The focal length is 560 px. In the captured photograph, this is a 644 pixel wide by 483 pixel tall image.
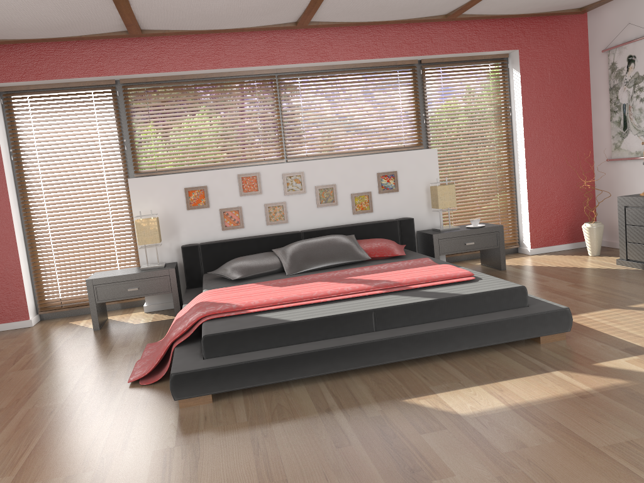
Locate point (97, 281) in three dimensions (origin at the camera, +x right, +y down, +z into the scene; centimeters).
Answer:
(-181, 32, 449)

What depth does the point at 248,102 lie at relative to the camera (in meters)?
5.36

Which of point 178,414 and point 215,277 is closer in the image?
point 178,414

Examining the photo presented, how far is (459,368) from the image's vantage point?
2.88 metres

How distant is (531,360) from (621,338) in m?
0.60

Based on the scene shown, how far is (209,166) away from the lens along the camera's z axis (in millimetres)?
5268

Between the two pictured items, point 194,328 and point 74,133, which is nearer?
point 194,328

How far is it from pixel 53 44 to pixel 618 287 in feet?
16.3

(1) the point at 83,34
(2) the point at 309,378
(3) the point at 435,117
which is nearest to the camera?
(2) the point at 309,378

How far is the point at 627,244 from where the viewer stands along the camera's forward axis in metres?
4.81

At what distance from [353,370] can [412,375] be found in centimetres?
33

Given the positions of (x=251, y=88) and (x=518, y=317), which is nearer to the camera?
(x=518, y=317)

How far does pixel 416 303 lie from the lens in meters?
3.08

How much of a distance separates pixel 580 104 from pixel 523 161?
85 centimetres

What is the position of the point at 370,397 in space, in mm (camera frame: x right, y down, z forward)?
(226, 736, 2625)

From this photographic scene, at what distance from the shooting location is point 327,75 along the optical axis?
5.44m

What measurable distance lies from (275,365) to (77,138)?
11.0ft

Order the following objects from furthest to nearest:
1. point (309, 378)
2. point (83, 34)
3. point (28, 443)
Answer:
1. point (83, 34)
2. point (309, 378)
3. point (28, 443)

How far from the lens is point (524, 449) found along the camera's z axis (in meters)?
2.02

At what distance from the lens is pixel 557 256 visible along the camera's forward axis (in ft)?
18.5

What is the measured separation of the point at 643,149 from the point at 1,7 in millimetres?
5354

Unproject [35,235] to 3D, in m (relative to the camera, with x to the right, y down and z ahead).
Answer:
(-2.59, -0.05, 5.04)

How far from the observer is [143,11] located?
402 centimetres
